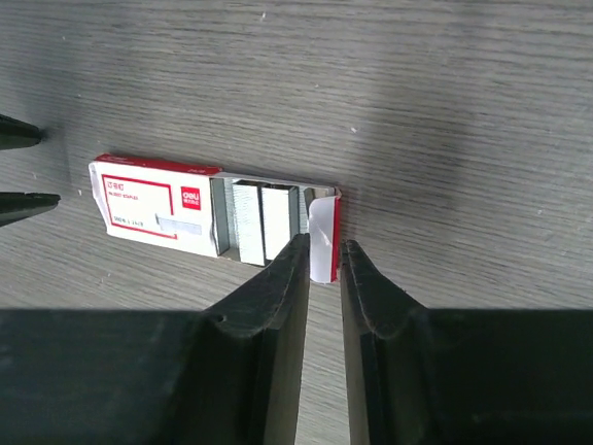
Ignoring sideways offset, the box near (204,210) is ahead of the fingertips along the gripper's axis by 24 mm.
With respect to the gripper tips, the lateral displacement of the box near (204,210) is 51 mm left.
